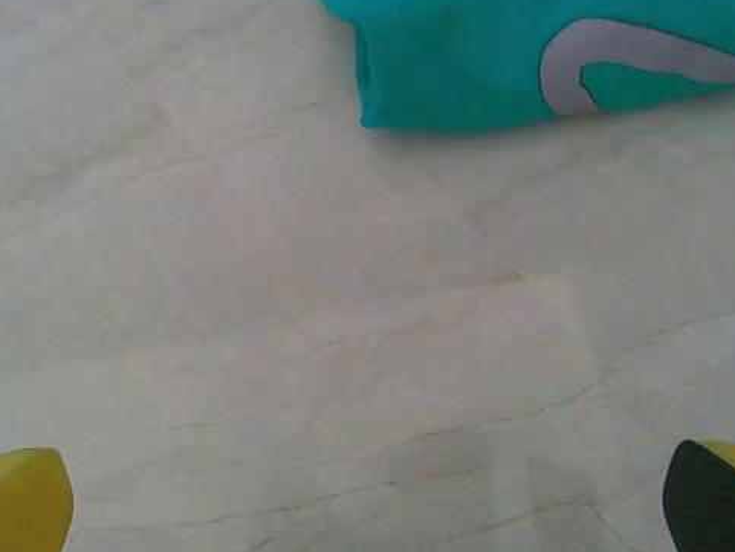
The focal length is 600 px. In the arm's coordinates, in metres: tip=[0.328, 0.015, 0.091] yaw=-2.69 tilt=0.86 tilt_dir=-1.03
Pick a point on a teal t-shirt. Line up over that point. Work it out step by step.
Teal t-shirt: pixel (506, 3)
Where the gripper would land: (396, 488)
Offset right in the image: about 0.037 m
Offset up in the image: about 0.121 m
Image right, in the arm's axes = (cos(yaw), sin(yaw)) = (cos(-2.69), sin(-2.69)) = (-0.900, -0.436)
Image up, in the arm's axes = (-sin(yaw), cos(yaw)) = (0.436, -0.900)
Move = offset right * image right + offset up * image up = 0.037 * (-0.900, -0.436) + 0.121 * (0.436, -0.900) = (0.019, -0.125) m
New position = tip + move = (0.328, 0.015) + (0.019, -0.125) = (0.347, -0.110) m
Length of the move = sqrt(0.019^2 + (-0.125)^2) = 0.126 m
Lined up to begin with (within 0.02 m)? 0.126 >= 0.02, so no
